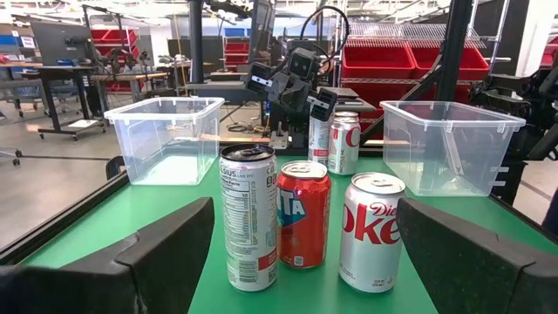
Question: Taking rightward in the camera view as positive, is the sideways position of the Diet Coke minus that of the gripper negative or positive? Answer in JSON.
Answer: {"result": "positive"}

Question: If the Diet Coke is the target, is a rightward correction in the camera view the wrong move? Answer in JSON.
Answer: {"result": "no"}

